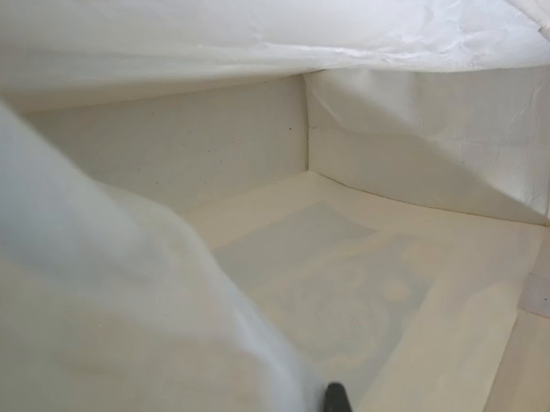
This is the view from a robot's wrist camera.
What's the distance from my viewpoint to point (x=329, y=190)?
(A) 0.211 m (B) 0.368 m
B
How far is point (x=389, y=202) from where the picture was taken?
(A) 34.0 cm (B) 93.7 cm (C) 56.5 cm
A
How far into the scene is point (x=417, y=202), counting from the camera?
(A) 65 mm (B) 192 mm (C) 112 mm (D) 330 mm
D
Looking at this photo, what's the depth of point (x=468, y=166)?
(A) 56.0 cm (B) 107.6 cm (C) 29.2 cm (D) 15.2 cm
C
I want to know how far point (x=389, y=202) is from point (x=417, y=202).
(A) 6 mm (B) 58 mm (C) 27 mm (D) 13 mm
C
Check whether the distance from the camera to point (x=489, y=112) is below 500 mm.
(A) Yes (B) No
A
